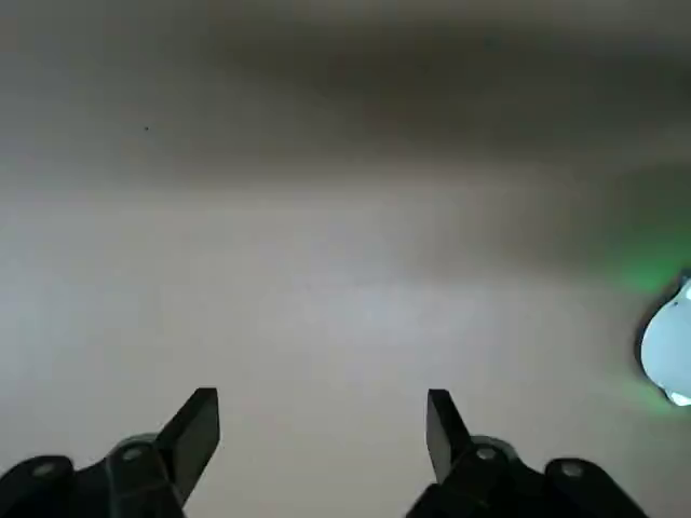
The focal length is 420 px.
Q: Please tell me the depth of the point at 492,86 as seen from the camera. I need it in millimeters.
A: 495 millimeters
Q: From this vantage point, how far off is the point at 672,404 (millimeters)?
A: 621 millimeters
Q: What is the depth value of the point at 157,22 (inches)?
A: 16.9 inches
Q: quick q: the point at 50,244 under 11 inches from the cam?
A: no
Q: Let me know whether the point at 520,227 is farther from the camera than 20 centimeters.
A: yes
